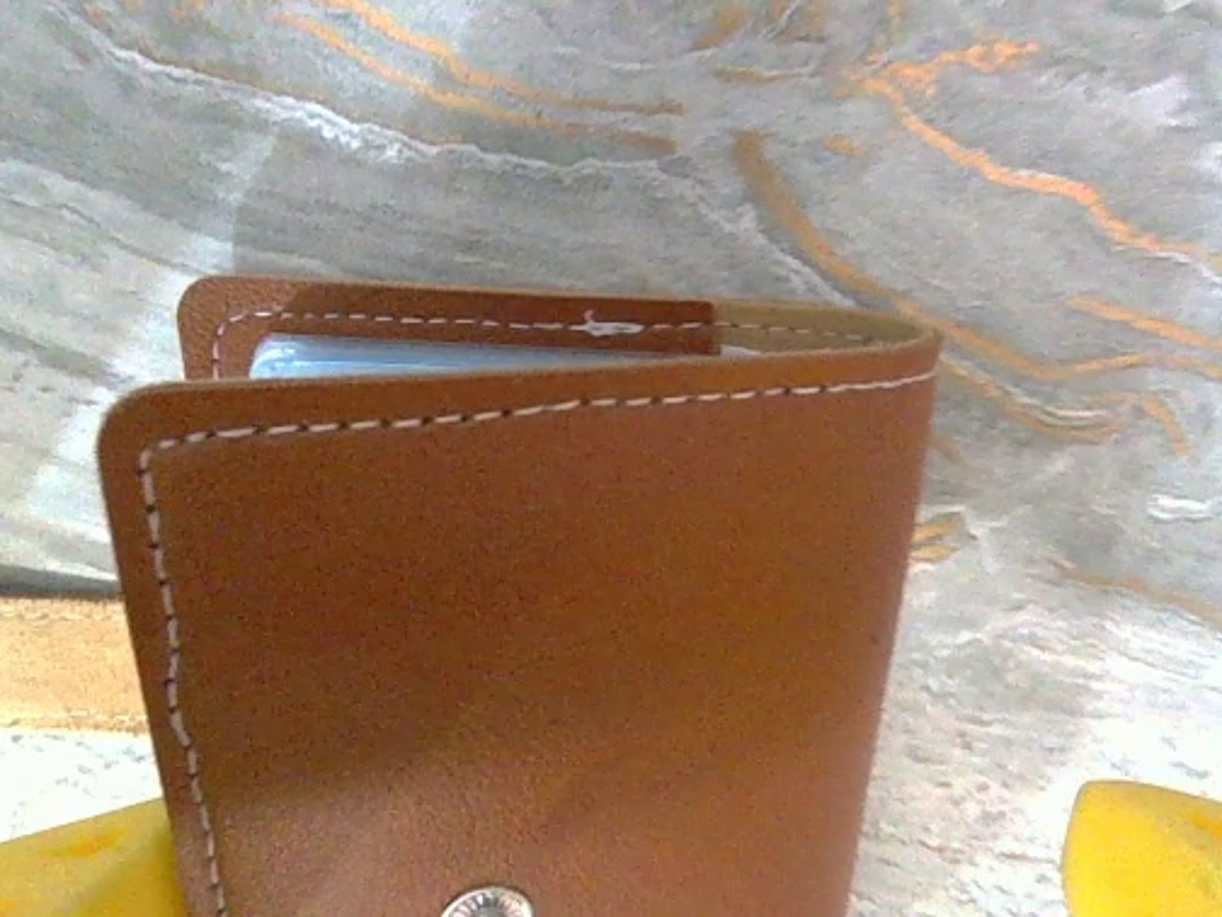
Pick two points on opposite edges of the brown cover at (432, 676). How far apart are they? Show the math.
Physical span ≈ 6.5 cm
Opposite edges: (135, 662), (881, 699)
Span in pixels = √((881 - 135)² + (699 - 662)²) = 747 px
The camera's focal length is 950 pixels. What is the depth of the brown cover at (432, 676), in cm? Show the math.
Depth = focal length × physical span / span in pixels = 950 × 6.5 / 747 = 8.3 cm
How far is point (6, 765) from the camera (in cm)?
13.2
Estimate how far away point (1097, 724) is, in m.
0.121
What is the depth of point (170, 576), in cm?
6.4
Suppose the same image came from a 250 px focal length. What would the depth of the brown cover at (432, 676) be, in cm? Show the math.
Depth = focal length × physical span / span in pixels = 250 × 6.5 / 747 = 2.2 cm
